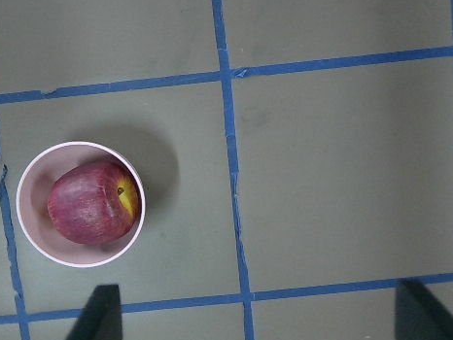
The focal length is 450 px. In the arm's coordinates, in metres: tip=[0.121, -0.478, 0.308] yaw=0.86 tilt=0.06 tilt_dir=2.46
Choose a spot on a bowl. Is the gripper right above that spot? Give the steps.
Bowl: at (67, 155)
Going straight down, the gripper lands at: (236, 173)
Offset right in the picture ≈ -0.168 m
Offset up in the picture ≈ 0.024 m
Picture right, in the arm's axes = (cos(yaw), sin(yaw)) = (cos(0.86), sin(0.86)) = (0.652, 0.758)
Picture up, in the arm's axes = (-sin(yaw), cos(yaw)) = (-0.758, 0.652)
Move = offset right * picture right + offset up * picture up = -0.168 * (0.652, 0.758) + 0.024 * (-0.758, 0.652) = (-0.128, -0.112) m
Goal = tip + move = (0.121, -0.478) + (-0.128, -0.112) = (-0.007, -0.590) m
Distance to move = sqrt((-0.128)^2 + (-0.112)^2) = 0.170 m
Lined up (within 0.02 m)? 0.170 >= 0.02, so no
